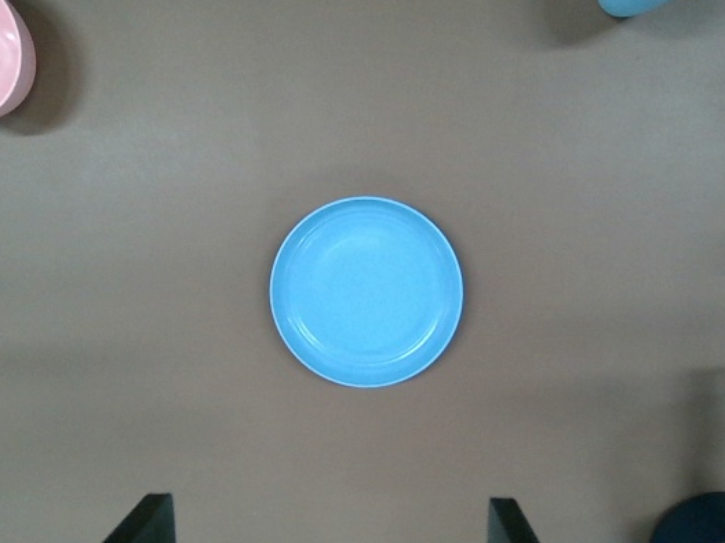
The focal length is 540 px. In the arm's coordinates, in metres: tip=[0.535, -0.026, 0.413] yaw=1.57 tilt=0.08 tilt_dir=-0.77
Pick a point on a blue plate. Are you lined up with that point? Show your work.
Blue plate: pixel (367, 291)
Going straight down, the gripper lands at: (380, 303)
Offset right in the image ≈ -0.014 m
Offset up in the image ≈ 0.014 m
Image right, in the arm's axes = (cos(yaw), sin(yaw)) = (cos(1.57), sin(1.57)) = (0.001, 1.000)
Image up, in the arm's axes = (-sin(yaw), cos(yaw)) = (-1.000, 0.001)
Move = offset right × image right + offset up × image up = -0.014 × (0.001, 1.000) + 0.014 × (-1.000, 0.001) = (-0.014, -0.014) m
Target = tip + move = (0.535, -0.026) + (-0.014, -0.014) = (0.521, -0.040) m
Distance to move = √((-0.014)² + (-0.014)²) = 0.01980 m
Lined up (within 0.02 m)? 0.01980 < 0.02, so yes
